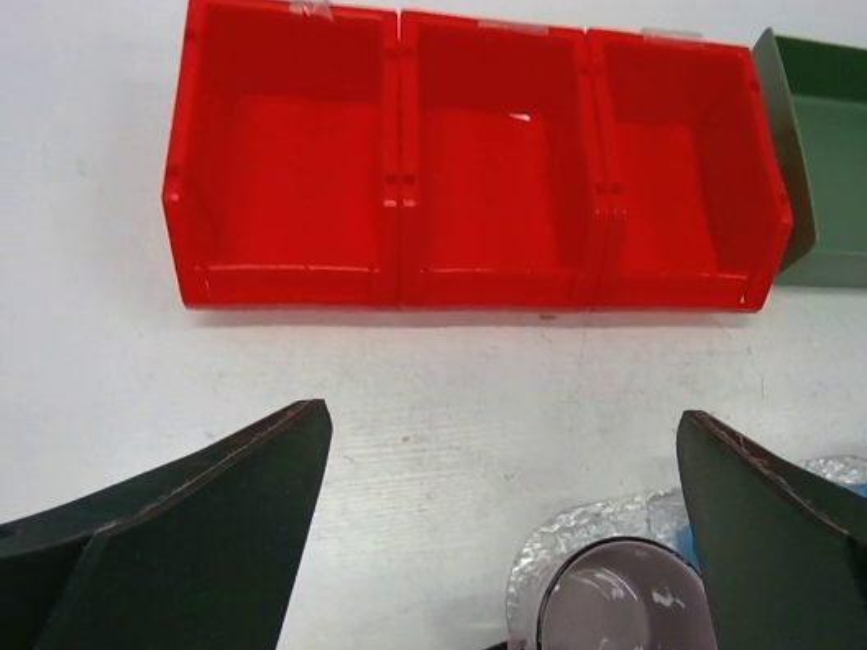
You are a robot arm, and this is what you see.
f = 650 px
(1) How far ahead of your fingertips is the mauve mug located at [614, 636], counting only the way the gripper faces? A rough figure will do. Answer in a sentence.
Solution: The fingertips would draw level with the mauve mug located at [614, 636] after a forward move of 2 centimeters.
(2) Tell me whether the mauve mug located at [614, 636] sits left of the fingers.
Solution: no
